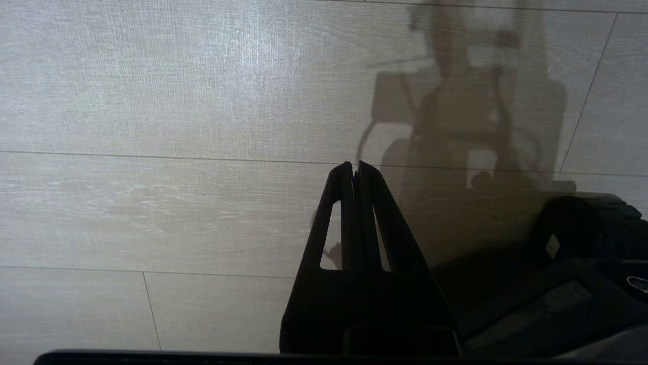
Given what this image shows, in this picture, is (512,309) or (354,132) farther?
(354,132)

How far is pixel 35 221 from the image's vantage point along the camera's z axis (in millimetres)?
488

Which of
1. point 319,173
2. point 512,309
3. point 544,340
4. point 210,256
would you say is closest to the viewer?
point 544,340

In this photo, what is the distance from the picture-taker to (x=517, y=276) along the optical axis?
0.442 meters

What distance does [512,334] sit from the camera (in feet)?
0.937

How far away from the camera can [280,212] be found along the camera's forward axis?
0.473 metres

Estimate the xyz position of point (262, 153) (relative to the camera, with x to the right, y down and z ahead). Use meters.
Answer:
(-0.083, -0.041, 0.437)

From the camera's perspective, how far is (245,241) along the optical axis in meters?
0.493

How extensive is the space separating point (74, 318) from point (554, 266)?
2.363 feet

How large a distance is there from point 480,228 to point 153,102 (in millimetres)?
475

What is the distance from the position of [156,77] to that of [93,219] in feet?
0.791

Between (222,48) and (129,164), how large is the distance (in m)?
0.204

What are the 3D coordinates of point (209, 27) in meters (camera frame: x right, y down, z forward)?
(-0.133, -0.180, 0.378)

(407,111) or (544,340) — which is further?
(407,111)

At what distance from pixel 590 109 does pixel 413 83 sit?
0.225m

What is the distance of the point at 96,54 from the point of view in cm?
39.1

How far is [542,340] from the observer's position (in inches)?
10.42

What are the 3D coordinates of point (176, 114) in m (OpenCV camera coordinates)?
(-0.189, -0.090, 0.417)

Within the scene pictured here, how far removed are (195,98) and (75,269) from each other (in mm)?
359

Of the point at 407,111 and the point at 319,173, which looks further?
the point at 319,173

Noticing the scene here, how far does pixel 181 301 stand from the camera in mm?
547

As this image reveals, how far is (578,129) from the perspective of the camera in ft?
1.379

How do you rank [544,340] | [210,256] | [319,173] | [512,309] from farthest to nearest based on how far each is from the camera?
1. [210,256]
2. [319,173]
3. [512,309]
4. [544,340]
